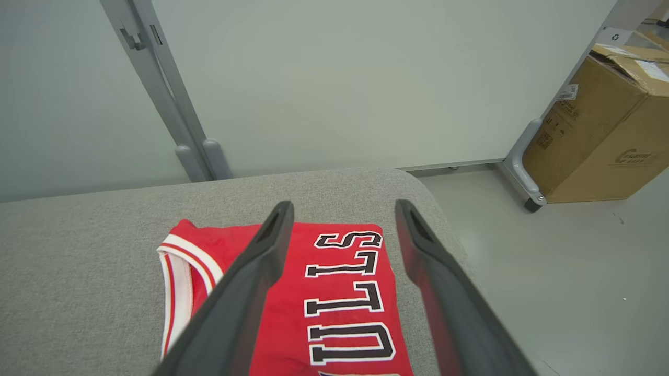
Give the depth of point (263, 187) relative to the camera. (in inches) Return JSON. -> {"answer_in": 13.3}
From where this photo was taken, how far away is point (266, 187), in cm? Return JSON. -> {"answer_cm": 33.8}
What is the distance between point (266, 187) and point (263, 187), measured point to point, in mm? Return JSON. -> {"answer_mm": 4}
